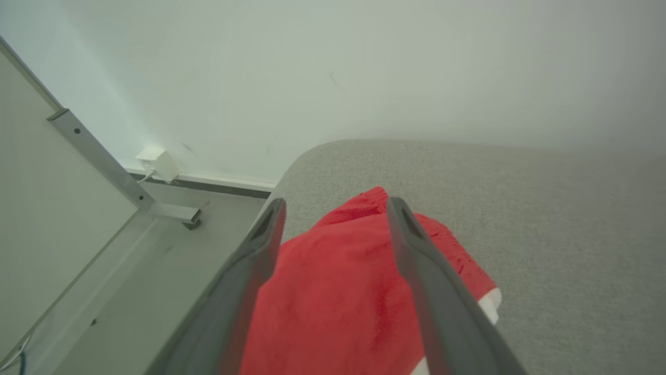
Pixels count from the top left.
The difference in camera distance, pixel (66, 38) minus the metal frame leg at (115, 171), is -0.134 meters.
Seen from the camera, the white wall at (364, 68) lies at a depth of 0.395 meters.
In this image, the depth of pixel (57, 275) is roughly 0.542 meters.
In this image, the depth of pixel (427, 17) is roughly 0.329 meters.
